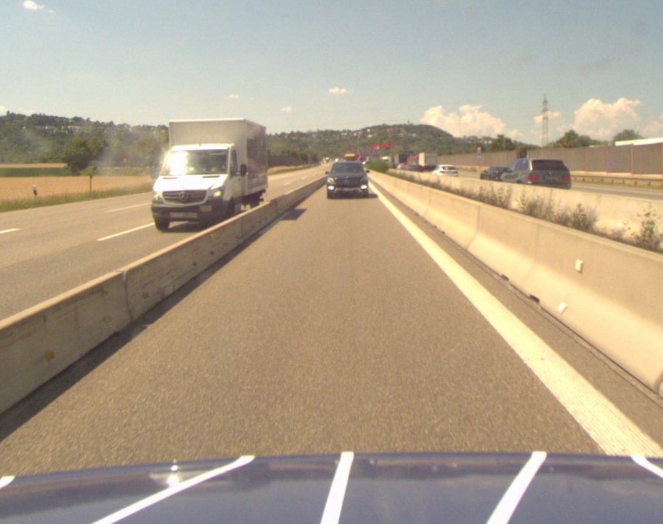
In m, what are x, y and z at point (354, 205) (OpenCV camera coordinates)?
(0.93, -2.34, 22.67)

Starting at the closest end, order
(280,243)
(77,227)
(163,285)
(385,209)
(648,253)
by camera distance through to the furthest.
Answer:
(163,285) < (648,253) < (280,243) < (77,227) < (385,209)

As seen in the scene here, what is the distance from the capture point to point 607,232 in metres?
11.1

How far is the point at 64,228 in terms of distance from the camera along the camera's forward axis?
17.4 metres

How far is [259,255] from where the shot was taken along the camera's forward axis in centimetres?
1078

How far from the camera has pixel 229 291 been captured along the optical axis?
25.9ft

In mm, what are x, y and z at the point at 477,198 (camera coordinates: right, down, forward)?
(5491, -2421, 21053)

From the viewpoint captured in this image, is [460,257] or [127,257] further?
[127,257]

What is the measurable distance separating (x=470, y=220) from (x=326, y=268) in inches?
108

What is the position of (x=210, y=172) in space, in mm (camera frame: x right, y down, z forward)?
(-3480, -2598, 16209)

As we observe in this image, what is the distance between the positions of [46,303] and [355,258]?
4874 mm

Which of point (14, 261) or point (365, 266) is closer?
point (365, 266)

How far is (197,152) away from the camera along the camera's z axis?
15353mm

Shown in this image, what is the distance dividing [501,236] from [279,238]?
6.42m

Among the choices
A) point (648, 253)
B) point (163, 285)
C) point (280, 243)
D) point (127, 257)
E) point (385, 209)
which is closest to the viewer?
point (163, 285)

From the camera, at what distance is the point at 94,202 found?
97.9 feet

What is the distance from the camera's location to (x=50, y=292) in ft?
27.6

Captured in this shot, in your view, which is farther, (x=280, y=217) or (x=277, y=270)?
(x=280, y=217)

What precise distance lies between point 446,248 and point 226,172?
7.50 meters

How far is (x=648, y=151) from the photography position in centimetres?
5544

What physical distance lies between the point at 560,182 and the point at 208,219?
12660 mm

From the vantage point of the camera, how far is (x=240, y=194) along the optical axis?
53.1 ft

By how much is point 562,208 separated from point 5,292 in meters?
11.7
